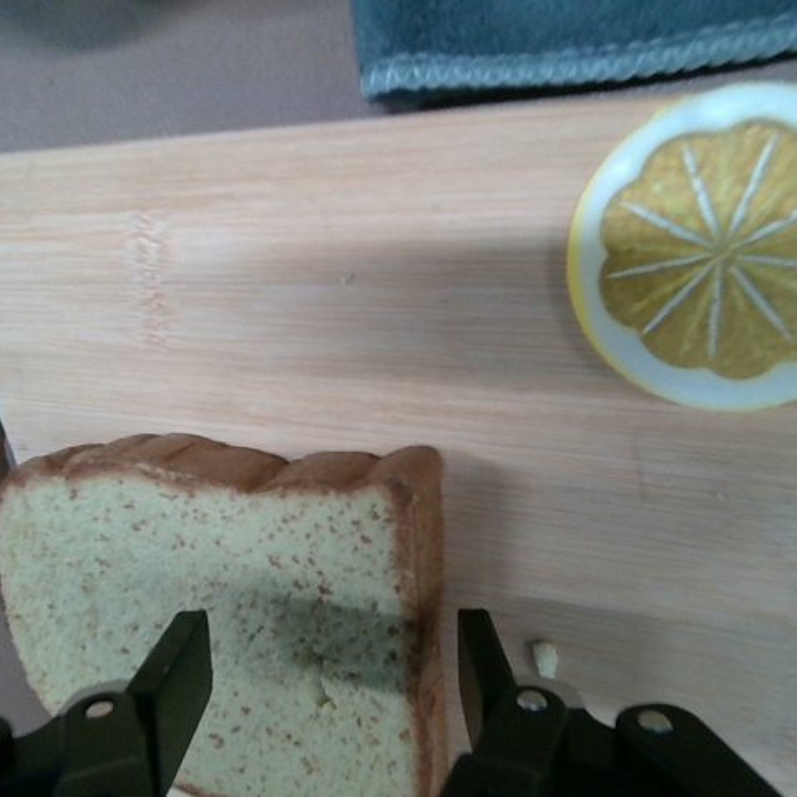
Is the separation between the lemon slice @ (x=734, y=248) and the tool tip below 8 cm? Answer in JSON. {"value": false}
